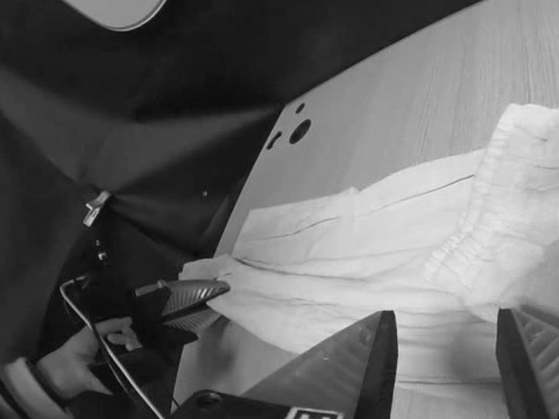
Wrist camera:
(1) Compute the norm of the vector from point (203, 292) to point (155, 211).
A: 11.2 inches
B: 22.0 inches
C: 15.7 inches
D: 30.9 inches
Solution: B
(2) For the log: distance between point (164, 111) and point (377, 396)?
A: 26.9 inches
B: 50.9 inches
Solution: A
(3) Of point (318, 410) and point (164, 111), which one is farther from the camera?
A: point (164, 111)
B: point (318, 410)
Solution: A
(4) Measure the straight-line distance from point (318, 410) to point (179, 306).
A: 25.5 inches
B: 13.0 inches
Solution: B
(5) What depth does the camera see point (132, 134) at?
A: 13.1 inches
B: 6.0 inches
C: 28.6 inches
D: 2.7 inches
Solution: C
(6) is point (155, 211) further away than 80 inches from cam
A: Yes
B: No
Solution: B
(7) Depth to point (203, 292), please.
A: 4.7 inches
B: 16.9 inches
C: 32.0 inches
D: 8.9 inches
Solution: B
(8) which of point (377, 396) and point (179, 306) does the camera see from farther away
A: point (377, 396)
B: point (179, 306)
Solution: B
